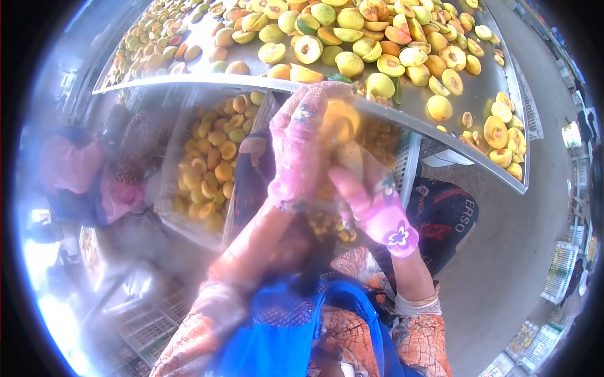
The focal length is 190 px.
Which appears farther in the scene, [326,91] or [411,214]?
[411,214]

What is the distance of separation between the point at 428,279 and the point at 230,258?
0.31 metres

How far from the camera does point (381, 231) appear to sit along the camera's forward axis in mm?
196

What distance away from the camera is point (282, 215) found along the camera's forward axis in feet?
0.76

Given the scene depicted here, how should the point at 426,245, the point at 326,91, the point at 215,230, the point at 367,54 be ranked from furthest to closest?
the point at 215,230 > the point at 367,54 > the point at 426,245 > the point at 326,91

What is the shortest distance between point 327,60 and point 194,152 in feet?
1.66

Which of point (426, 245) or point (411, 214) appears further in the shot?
point (411, 214)

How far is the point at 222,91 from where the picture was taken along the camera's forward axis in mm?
593

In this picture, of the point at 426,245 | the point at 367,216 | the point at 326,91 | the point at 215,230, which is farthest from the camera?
the point at 215,230

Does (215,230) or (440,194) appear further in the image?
(215,230)

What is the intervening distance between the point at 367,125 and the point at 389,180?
0.49 meters

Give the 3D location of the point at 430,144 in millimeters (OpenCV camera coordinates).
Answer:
(299, -123, 403)

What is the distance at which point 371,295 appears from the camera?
314 millimetres

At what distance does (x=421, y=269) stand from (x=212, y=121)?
2.358ft

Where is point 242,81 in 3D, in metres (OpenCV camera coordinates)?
(-0.142, -0.234, 0.334)

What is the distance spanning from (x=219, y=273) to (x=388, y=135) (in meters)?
0.62

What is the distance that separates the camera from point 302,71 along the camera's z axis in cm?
28.7

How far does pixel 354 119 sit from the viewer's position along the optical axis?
18.9cm

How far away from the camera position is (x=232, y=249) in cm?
26.2

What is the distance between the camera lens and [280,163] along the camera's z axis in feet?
0.60

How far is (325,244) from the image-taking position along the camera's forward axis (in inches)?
15.52

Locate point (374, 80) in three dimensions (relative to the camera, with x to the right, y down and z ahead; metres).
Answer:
(0.122, -0.216, 0.309)

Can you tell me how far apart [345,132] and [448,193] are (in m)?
0.23
